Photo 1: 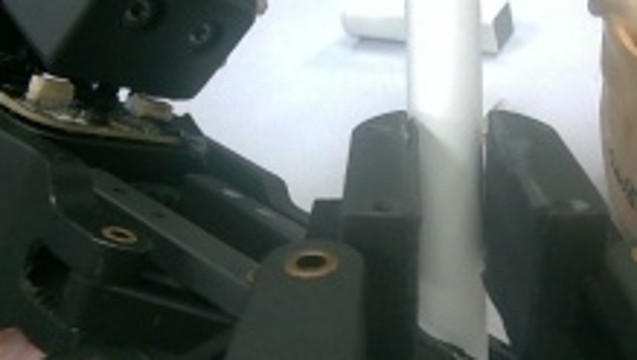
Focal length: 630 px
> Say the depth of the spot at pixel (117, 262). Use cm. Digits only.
10.8
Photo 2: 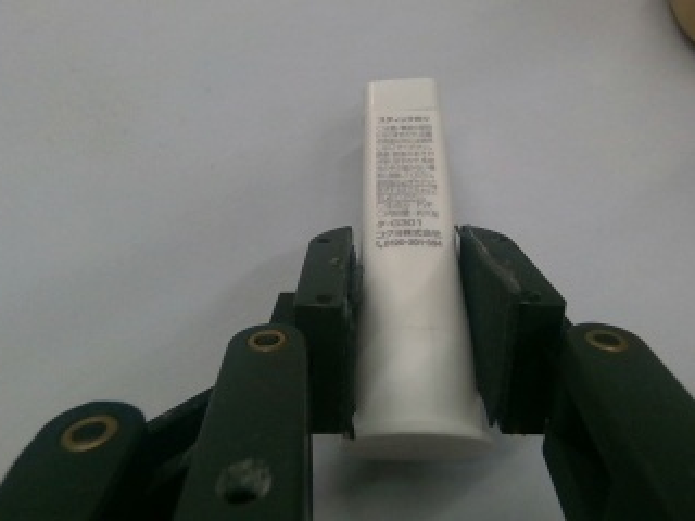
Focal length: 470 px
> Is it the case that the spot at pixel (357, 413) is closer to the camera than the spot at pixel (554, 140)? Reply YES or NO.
YES
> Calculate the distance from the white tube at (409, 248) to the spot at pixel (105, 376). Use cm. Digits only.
7.4
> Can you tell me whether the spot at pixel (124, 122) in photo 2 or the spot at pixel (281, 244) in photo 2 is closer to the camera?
spot at pixel (281, 244) in photo 2
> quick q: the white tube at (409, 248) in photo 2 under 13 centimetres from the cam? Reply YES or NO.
YES
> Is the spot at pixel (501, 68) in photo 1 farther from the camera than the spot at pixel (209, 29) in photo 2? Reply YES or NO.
YES
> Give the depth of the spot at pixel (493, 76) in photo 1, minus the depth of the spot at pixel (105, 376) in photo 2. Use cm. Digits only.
16.8
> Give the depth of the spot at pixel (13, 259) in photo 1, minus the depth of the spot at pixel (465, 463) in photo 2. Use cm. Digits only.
2.6
